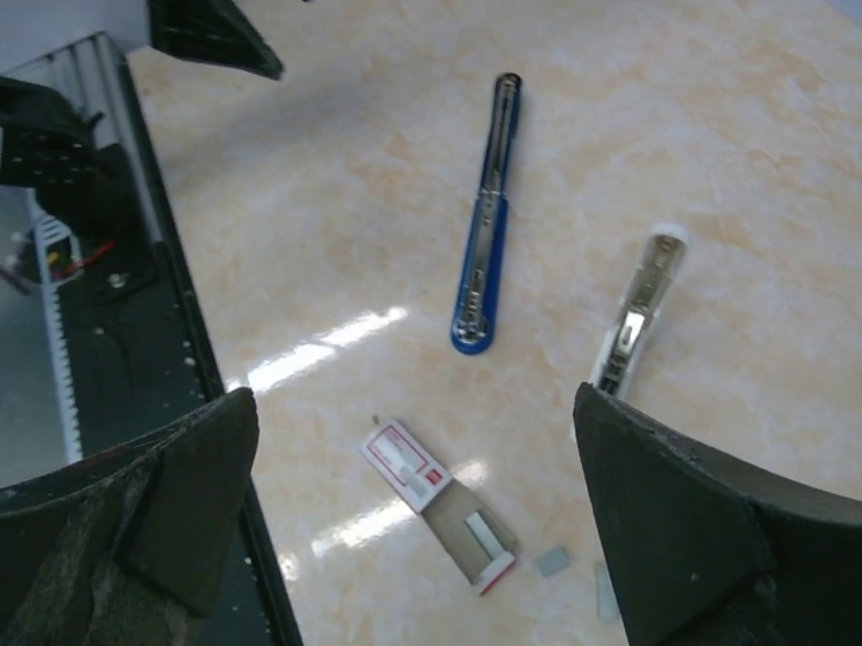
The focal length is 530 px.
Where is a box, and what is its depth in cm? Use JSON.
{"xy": [468, 530], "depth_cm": 39.1}
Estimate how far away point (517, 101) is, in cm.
51.3
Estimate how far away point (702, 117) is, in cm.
50.3
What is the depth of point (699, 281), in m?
0.441
